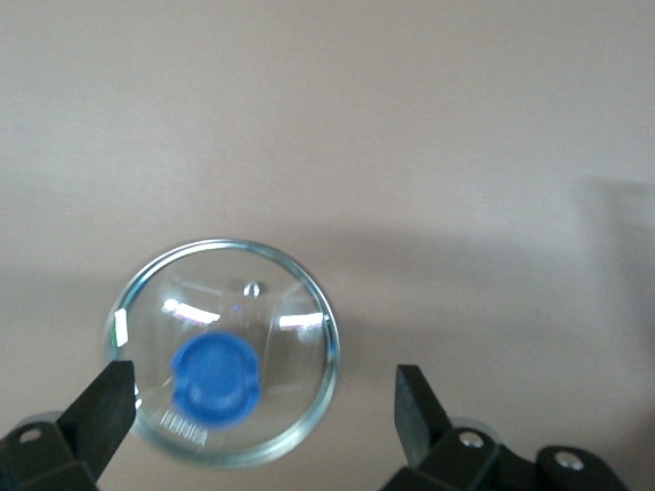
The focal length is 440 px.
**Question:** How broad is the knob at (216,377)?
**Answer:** 55 mm wide.

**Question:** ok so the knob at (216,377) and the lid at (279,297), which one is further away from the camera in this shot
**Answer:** The lid is the more distant one.

